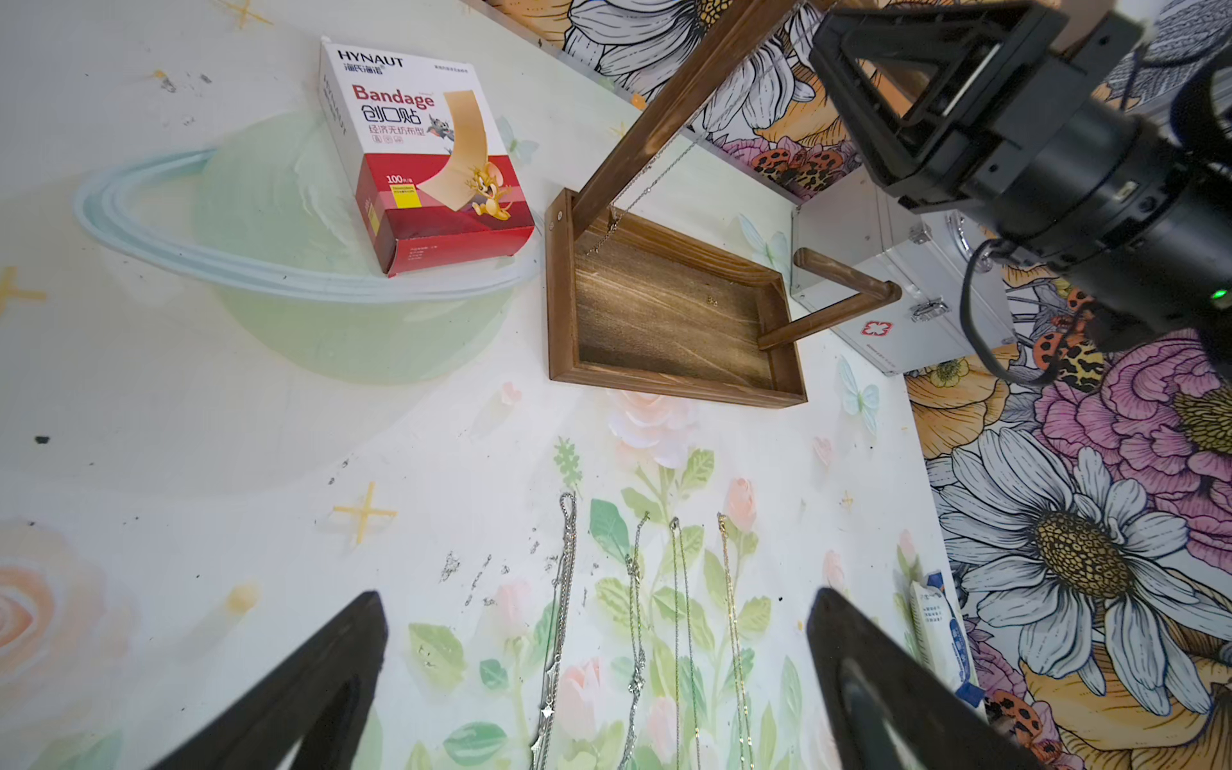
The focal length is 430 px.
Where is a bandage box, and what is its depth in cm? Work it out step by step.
Position in the image: (412, 126)
Opposite edges: (345, 172), (493, 119)
Span in the image = √((493 - 345)² + (172 - 119)²) = 157 px
Physical span ≈ 11.1 cm
Distance = focal length × physical span / span in the image = 430 × 11.1 / 157 = 30.4 cm
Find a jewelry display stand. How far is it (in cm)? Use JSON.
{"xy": [669, 316], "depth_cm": 44.3}
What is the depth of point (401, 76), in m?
0.296
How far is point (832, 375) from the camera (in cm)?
60.1
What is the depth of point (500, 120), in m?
0.396
